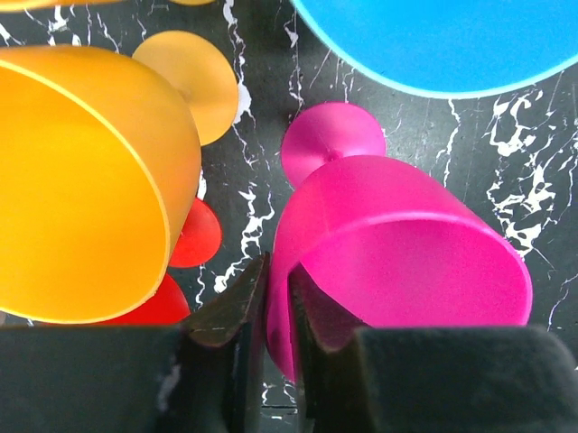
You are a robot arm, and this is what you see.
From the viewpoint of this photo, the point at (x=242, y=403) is 69 mm away.
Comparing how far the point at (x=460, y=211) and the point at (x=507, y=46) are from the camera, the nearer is the point at (x=507, y=46).
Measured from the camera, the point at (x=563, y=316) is 326 mm away.
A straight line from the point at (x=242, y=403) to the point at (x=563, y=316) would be 376 mm long.
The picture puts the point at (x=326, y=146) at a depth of 243 mm.
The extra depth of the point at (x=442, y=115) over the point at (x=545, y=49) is 162 mm.
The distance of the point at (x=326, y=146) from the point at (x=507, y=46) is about 162 mm.
